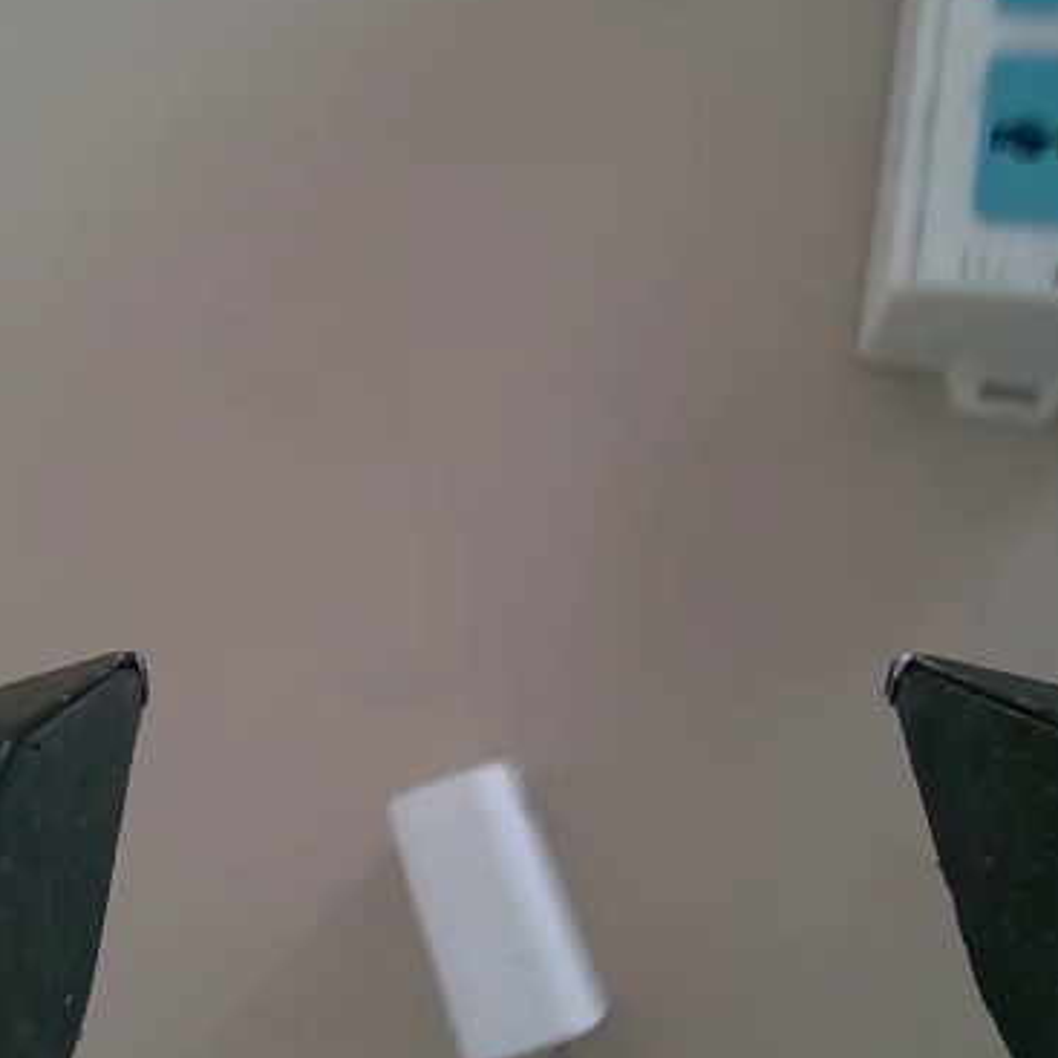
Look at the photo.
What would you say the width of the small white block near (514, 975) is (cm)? 2.5 centimetres
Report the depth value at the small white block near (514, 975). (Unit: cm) 19.4 centimetres
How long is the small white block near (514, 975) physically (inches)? 1.9 inches
